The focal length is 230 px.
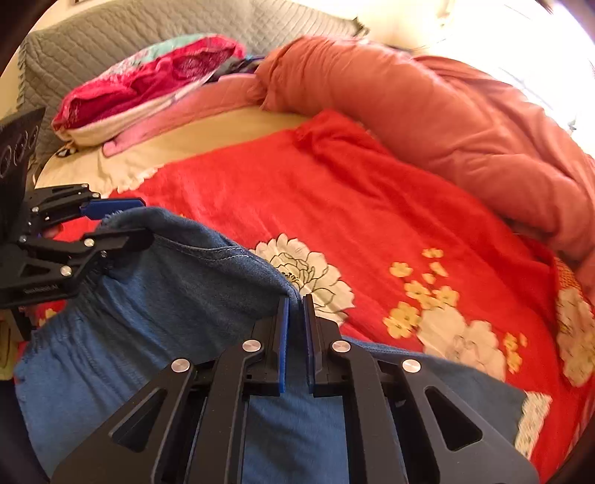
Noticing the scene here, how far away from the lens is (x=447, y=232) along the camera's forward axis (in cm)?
26.9

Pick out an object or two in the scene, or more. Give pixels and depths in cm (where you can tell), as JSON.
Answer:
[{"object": "pants", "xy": [193, 298], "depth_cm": 13.5}, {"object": "headboard", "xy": [111, 33]}]

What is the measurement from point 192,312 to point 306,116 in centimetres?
59.2

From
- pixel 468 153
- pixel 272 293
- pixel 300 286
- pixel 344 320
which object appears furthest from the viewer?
pixel 468 153

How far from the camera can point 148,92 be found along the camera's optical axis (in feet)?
1.370

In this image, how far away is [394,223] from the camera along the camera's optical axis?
0.284 m

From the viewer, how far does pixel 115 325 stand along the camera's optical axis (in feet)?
0.431

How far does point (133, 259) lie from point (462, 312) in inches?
12.52

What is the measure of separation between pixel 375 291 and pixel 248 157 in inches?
10.93

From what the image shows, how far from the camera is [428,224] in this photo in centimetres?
28.0

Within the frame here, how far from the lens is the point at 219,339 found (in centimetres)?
12.8

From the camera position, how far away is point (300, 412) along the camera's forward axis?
0.331ft

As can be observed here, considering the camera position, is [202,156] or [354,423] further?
[202,156]

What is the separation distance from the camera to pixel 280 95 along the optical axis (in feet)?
1.815

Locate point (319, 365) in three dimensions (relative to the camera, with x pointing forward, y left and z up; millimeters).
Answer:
(67, -8, -39)

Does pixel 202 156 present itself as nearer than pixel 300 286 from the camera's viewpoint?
No

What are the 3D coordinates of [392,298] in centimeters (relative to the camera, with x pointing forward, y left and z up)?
(20.5, -9.5, -5.2)

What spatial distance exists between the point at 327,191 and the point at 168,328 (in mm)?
261
